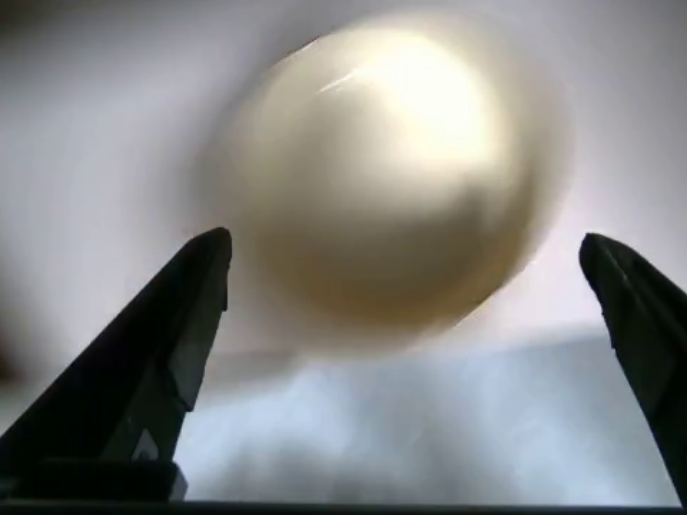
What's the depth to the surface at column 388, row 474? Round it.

About 59 cm.

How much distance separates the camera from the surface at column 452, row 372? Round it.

I'd estimate 59 cm.

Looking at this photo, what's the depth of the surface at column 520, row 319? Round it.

I'd say 48 cm.

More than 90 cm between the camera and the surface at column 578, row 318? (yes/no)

No.

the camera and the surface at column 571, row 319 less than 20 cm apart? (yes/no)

No.

